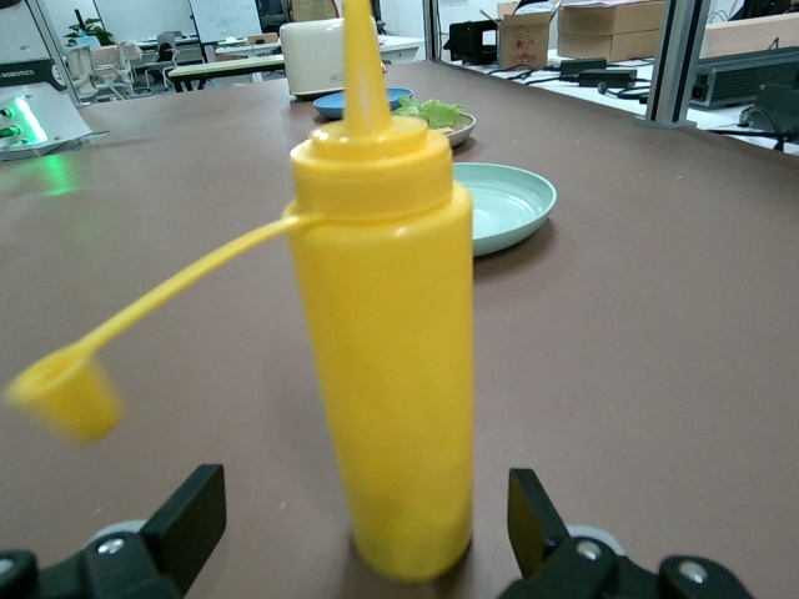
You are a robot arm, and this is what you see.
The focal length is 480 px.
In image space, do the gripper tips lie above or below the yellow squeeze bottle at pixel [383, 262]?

In the picture, the gripper tips are below the yellow squeeze bottle at pixel [383, 262].

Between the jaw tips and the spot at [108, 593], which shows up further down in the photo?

In the photo, the spot at [108, 593] appears further down.

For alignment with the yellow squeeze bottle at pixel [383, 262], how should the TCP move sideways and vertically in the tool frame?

Slide 0.2in right and 2.9in up.

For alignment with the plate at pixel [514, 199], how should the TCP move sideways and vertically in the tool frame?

Slide 4.8in right and 4.8in up.

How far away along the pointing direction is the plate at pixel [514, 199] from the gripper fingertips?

Around 12.3in forward.

